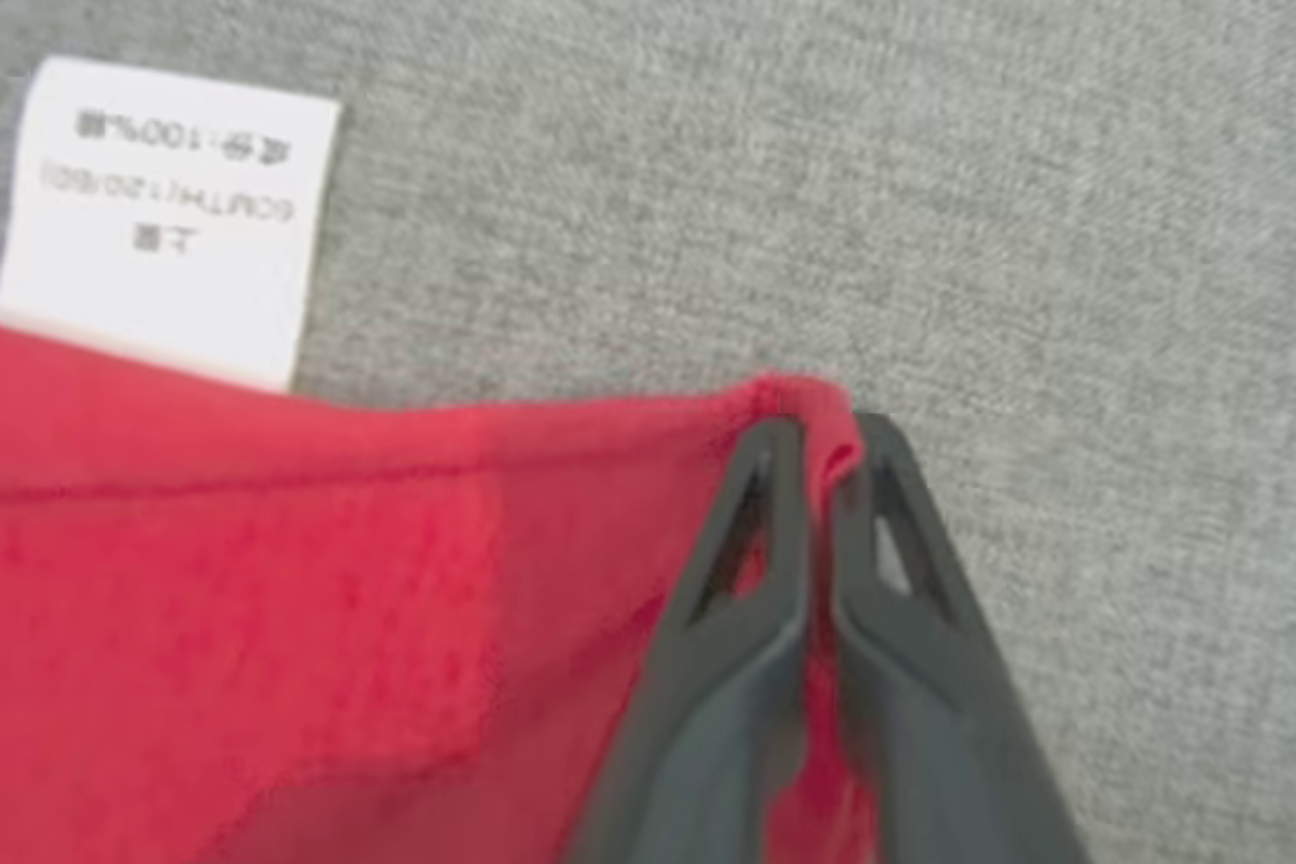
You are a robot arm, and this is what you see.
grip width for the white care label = 2.6 cm
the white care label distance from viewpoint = 10.2 cm
